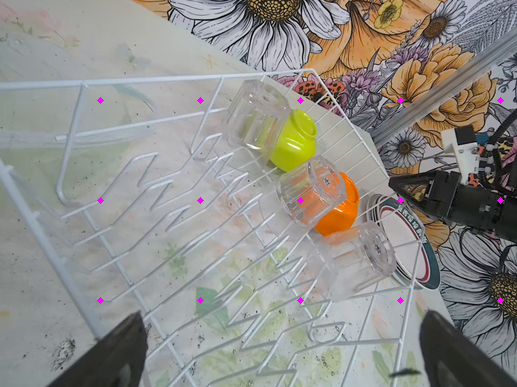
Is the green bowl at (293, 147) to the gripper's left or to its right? right
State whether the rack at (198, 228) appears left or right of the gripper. left
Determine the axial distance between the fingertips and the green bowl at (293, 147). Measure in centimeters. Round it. 34
